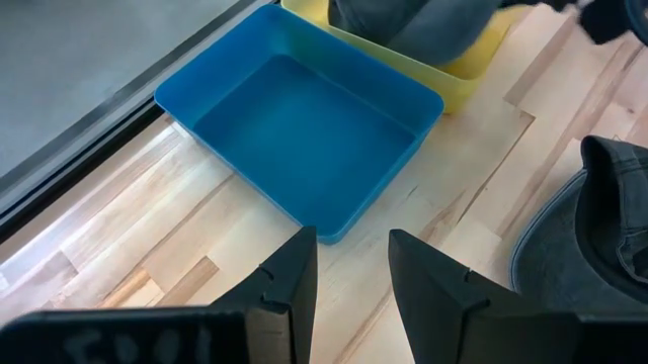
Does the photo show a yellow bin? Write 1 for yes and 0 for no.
1
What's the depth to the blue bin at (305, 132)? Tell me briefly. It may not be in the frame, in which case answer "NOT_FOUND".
It's 402 mm away.
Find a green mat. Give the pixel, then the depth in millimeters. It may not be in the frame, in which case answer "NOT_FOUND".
NOT_FOUND
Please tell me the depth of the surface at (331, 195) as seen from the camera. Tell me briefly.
Depth: 367 mm.
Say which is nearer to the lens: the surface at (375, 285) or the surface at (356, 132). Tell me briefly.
That's the surface at (375, 285).
